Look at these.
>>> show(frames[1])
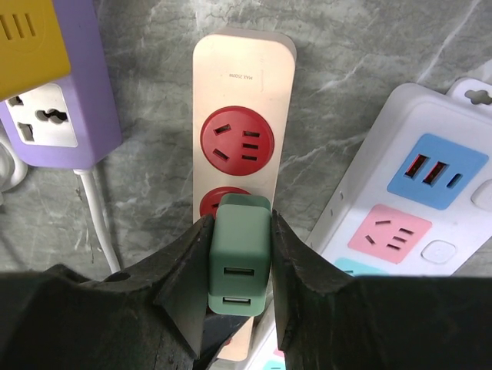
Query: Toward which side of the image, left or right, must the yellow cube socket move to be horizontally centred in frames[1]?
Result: Right.
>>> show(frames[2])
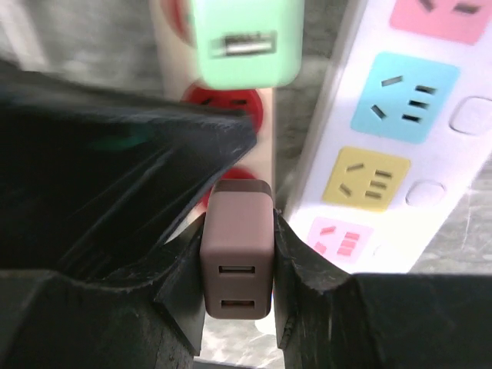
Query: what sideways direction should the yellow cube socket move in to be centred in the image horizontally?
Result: Left.
